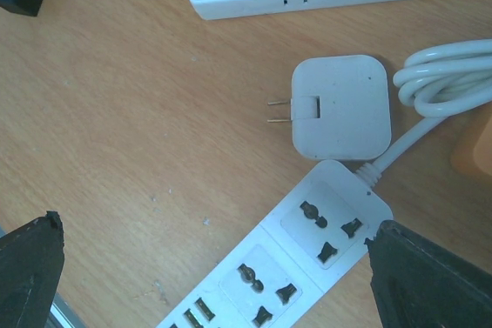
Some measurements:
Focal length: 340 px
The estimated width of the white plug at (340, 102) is 6 cm.
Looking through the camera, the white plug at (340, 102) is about 21 cm away.
